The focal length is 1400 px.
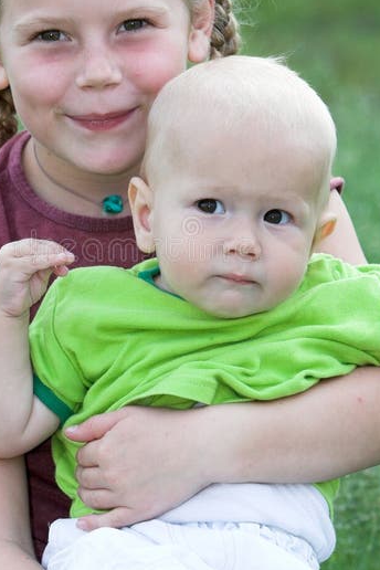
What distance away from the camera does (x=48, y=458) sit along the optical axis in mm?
2387

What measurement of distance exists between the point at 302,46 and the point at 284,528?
6323mm

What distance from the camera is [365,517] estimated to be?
295cm

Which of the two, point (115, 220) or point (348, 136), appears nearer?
point (115, 220)

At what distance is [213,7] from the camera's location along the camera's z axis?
2.56 m

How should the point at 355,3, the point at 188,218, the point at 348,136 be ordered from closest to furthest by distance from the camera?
the point at 188,218, the point at 348,136, the point at 355,3

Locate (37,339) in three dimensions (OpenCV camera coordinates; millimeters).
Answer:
(-231, 83, 2118)

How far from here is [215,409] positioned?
81.8 inches

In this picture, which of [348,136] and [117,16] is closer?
[117,16]

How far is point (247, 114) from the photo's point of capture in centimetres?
203

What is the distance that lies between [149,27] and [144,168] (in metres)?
0.28

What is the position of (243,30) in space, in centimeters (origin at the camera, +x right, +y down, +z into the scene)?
(31, -149, 818)

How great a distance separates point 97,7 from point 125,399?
0.64 m

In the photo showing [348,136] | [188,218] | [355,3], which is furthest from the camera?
[355,3]

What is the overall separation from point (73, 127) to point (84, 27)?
0.17 m

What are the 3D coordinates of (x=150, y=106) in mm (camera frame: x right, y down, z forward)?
(-64, -293, 2295)

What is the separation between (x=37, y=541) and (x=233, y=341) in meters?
0.59

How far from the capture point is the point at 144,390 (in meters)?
2.08

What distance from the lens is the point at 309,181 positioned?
2.07 m

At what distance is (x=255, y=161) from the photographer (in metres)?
2.03

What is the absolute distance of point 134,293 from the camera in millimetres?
2127

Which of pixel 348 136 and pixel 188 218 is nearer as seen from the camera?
pixel 188 218

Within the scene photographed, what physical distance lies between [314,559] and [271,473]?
138mm
